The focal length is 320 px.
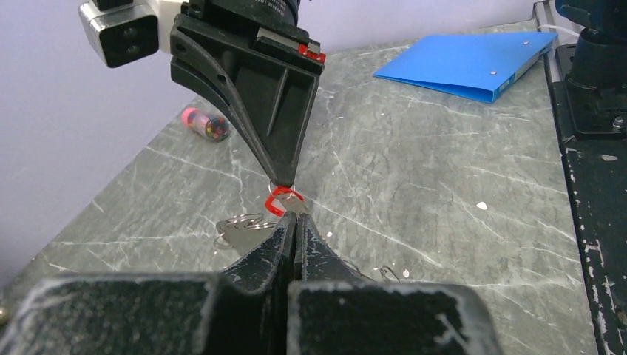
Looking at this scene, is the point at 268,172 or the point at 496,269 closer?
the point at 268,172

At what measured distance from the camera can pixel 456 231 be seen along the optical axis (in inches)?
12.24

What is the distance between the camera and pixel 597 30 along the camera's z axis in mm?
321

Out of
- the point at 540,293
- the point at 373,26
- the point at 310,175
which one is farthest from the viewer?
the point at 373,26

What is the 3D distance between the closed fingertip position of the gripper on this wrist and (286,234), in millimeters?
39

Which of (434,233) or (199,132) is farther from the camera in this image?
(199,132)

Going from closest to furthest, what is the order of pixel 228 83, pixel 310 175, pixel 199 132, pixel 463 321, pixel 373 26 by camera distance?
pixel 463 321 < pixel 228 83 < pixel 310 175 < pixel 199 132 < pixel 373 26

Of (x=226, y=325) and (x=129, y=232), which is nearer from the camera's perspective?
(x=226, y=325)

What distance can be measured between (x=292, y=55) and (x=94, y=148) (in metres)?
0.541

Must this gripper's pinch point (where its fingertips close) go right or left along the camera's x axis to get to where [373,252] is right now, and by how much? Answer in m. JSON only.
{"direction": "right", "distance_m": 0.067}

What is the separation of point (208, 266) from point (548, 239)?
0.351 meters

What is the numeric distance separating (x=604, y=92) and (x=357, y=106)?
1.007 ft

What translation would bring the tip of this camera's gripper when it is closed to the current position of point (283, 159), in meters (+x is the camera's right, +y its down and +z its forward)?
(-0.014, -0.031, 0.066)

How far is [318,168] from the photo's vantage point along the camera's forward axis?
0.444 metres

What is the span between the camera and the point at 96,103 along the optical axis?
0.586 meters

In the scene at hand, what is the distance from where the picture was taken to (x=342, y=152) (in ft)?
1.482

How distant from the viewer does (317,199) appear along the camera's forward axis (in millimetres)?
402

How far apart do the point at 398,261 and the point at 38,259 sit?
55.4cm

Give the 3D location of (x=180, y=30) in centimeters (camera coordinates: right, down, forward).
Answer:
(-8.4, -9.4, 20.1)

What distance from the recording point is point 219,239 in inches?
16.03

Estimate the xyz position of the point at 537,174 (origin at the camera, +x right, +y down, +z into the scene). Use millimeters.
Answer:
(232, -5, 327)

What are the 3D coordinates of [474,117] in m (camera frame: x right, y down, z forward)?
(0.213, -0.082, 0.418)

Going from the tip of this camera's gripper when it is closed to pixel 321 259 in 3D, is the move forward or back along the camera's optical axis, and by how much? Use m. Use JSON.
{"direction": "back", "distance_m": 0.060}

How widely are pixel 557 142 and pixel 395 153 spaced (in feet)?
0.576

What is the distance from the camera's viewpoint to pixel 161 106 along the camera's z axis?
0.711 m

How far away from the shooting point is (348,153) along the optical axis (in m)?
0.446

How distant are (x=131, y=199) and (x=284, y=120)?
439 mm
